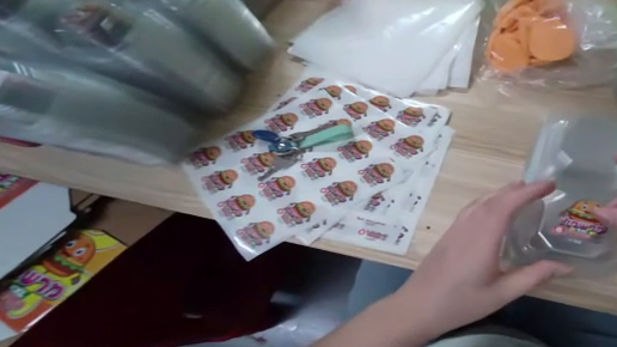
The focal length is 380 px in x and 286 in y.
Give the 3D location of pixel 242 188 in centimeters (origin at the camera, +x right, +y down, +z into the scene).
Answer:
(-6.4, 2.1, 47.5)

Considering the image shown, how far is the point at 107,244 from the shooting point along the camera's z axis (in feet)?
2.16

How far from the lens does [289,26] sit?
575 mm

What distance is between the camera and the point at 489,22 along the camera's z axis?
0.42 m

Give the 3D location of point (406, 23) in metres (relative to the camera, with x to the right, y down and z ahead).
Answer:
(0.121, -0.262, 0.474)

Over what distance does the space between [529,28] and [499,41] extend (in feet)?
0.15

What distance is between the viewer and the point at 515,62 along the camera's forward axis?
389 mm

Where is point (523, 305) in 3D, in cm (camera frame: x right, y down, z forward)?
(24.3, 21.1, 39.7)

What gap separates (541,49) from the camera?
0.36 m

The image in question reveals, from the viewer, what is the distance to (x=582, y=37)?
0.32 m

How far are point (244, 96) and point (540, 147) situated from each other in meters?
0.39

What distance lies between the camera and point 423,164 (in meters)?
0.41

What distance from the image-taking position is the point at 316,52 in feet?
1.73

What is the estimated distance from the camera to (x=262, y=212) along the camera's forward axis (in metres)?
0.45

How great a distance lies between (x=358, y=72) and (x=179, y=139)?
231 mm
